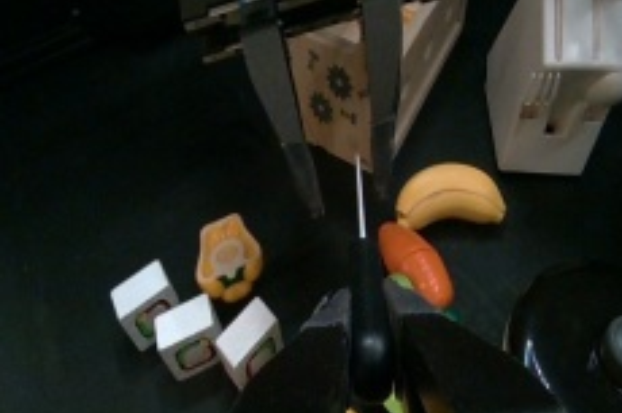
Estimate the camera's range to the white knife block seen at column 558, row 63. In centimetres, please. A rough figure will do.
~28 centimetres

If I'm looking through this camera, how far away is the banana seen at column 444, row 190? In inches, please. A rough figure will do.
~13 inches

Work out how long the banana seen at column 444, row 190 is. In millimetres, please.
~81 millimetres

